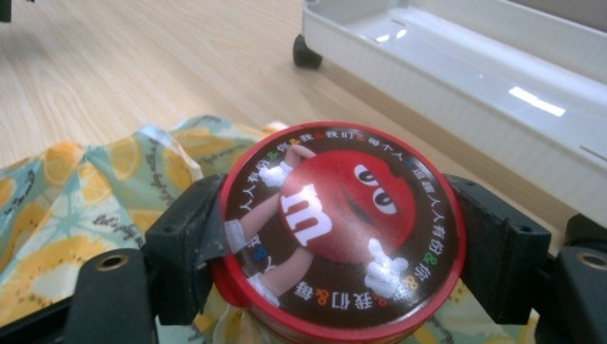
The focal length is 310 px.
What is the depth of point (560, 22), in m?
0.320
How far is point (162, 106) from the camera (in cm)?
29.8
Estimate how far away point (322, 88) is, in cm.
32.7
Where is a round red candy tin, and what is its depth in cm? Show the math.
Location: (338, 231)
Opposite edges: (226, 232), (464, 232)
Size in the image = 464 - 226 = 238 px
Real size ≈ 6.1 cm
Distance from the camera = focal length × real size / size in the image = 310 × 6.1 / 238 = 7.9 cm
